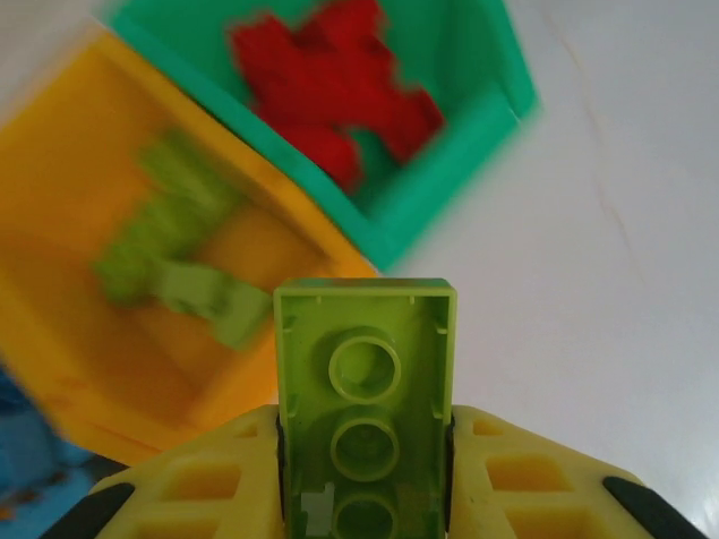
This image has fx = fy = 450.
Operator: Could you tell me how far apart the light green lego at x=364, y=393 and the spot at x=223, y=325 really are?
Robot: ~14.9 centimeters.
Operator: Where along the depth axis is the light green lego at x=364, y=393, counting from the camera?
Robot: ~8.2 centimeters.
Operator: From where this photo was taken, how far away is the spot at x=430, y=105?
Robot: ~23.7 centimeters.
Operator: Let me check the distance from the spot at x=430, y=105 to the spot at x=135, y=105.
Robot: ~16.2 centimeters.
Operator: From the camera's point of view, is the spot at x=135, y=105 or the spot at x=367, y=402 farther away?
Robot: The spot at x=135, y=105.
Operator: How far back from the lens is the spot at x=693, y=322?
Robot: ~22.2 centimeters.
